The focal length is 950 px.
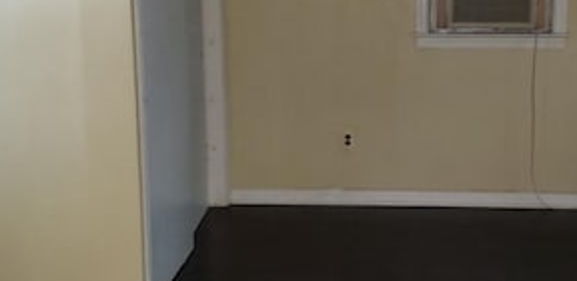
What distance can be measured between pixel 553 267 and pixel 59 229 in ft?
7.44

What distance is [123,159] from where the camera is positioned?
369cm

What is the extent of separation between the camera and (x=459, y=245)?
4.79 metres

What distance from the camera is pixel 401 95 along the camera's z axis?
214 inches

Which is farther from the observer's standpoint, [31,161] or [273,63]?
[273,63]

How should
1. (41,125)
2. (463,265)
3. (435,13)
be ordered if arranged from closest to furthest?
(41,125)
(463,265)
(435,13)

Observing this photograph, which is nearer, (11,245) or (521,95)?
(11,245)

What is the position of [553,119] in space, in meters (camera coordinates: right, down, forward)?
(1.52, -0.12, 5.33)

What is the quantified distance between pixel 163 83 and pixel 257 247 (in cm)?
102

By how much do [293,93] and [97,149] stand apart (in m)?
1.99

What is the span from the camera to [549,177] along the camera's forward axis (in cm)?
540

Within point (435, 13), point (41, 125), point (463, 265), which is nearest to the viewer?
point (41, 125)

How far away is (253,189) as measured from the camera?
18.5 feet

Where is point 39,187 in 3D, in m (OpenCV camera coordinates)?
(-0.95, 0.18, 3.74)

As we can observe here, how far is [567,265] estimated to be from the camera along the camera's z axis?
4464mm

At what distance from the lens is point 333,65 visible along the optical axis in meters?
5.44

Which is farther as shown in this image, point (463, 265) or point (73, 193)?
point (463, 265)

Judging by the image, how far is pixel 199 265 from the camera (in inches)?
181

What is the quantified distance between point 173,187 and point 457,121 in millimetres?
1797

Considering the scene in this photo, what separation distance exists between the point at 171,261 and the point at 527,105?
2247 millimetres

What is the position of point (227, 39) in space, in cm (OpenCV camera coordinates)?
(-34, -58, 547)

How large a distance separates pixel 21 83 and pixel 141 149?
502mm

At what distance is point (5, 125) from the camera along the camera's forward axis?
369 centimetres
